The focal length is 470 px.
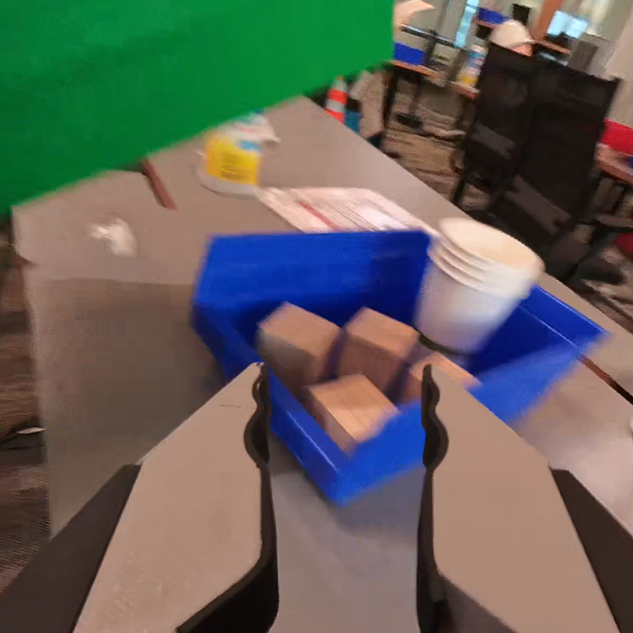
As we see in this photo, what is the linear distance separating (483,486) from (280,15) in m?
0.245

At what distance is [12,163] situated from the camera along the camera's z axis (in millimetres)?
265

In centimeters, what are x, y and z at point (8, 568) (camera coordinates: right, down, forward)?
(-62.9, 52.3, 91.5)

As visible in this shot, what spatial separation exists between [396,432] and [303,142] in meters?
0.972

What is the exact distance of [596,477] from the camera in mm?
387

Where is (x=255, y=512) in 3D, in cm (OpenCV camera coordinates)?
(-1.0, 3.5, 7.7)

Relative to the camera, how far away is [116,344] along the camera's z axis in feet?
1.328

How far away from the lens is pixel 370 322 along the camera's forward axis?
42.0cm

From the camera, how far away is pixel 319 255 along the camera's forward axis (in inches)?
17.49

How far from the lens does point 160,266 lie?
533 mm

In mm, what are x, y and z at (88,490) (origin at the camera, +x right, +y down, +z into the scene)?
(-138, 109, 280)

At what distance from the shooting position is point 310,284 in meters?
0.452

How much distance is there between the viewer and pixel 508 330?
47.4 cm

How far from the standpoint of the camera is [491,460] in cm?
8.8

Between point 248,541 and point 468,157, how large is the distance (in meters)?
3.312
